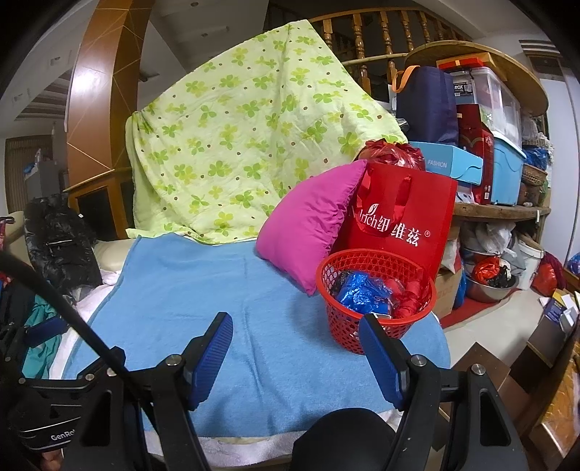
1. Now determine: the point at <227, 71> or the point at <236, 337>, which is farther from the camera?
The point at <227, 71>.
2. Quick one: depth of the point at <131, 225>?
1.045 meters.
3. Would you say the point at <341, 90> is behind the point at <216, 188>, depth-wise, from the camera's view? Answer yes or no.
No.
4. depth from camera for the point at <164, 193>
0.967 meters.
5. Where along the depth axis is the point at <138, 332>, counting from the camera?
0.439 meters.
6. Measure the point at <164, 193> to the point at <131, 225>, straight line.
0.334 meters.
